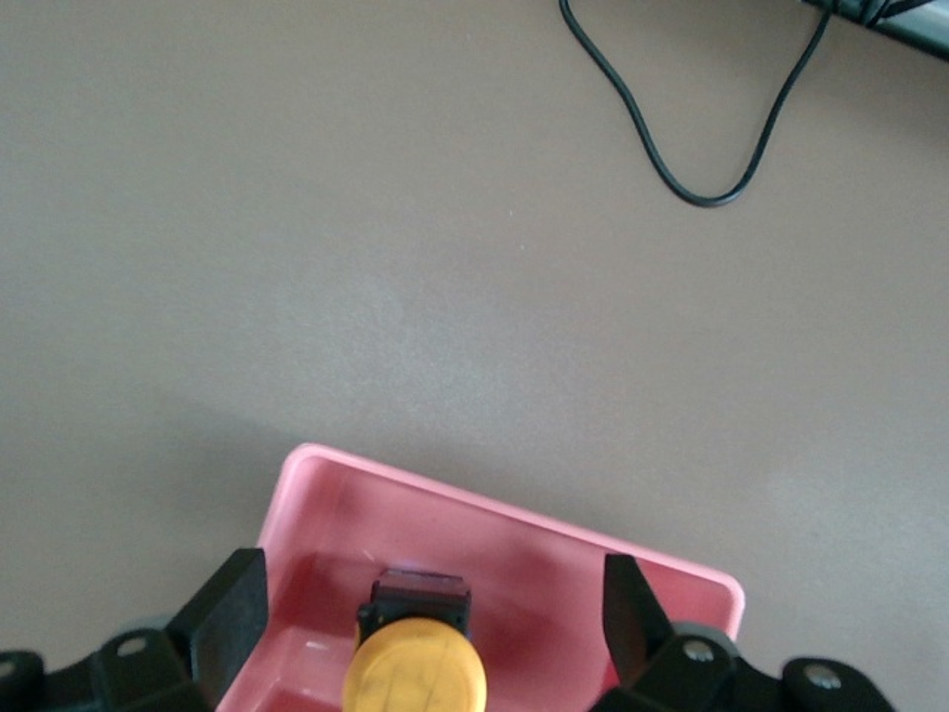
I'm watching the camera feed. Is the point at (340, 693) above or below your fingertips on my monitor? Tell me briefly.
The point at (340, 693) appears below the fingertips in the image.
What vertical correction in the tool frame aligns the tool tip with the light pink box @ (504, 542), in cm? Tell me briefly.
It's 2.4 cm down in the gripper's frame.
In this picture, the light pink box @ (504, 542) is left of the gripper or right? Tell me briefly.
Right, that's it.
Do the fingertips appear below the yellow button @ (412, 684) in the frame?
No.
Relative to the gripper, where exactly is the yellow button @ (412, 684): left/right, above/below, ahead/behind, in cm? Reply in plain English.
0.7 cm left, 2.5 cm down and 1.6 cm back from the fingertips.
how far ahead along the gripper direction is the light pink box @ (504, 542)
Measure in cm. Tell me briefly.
About 7.0 cm along the axis.
